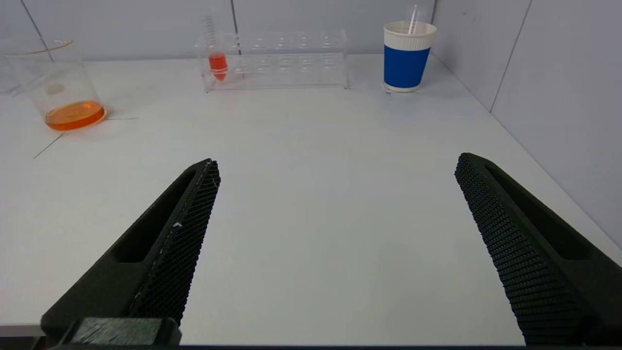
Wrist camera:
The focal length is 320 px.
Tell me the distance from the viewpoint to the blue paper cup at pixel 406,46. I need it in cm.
It's roughly 45.2 cm from the lens.
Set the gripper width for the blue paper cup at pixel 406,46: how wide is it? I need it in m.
It measures about 0.064 m.
